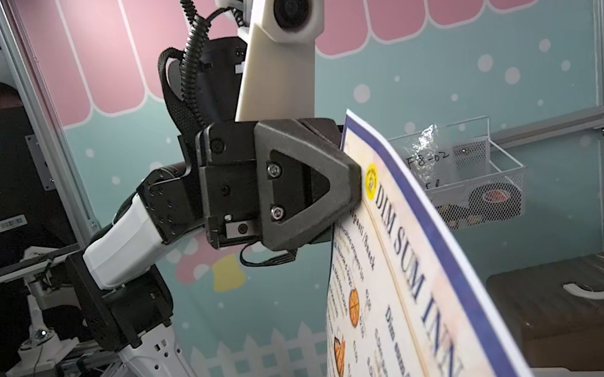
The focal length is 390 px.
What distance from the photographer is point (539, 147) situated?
734 millimetres

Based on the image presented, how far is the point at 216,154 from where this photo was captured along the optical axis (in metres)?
0.210

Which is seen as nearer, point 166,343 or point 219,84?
point 219,84

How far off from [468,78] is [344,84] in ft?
0.756

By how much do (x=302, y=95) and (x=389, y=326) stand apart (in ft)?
0.514

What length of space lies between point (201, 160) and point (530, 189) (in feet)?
2.411

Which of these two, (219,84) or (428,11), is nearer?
(219,84)

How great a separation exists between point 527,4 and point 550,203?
0.347 metres

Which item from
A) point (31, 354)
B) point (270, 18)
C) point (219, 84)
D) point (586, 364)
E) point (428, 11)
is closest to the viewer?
point (270, 18)

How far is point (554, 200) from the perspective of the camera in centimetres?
74.9

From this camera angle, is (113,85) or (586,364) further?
(113,85)

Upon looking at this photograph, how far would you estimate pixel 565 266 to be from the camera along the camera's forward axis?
60.2 centimetres

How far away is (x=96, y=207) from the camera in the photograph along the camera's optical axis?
77.3cm

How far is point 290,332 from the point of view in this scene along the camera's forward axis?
80.5 centimetres

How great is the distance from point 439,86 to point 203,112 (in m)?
0.574

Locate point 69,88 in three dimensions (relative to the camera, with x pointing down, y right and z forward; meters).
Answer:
(-0.163, -0.415, 0.745)

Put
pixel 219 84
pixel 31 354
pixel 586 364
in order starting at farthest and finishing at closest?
pixel 31 354, pixel 586 364, pixel 219 84

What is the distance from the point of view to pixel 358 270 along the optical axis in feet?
0.494

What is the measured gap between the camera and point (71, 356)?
1199mm

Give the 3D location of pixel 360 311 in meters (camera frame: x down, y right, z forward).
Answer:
(0.045, 0.023, 0.145)

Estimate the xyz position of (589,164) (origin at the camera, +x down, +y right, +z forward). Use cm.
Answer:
(-4.2, 56.4, 73.6)

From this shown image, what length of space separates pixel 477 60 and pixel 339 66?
25.4 centimetres

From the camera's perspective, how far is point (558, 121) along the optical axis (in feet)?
2.324
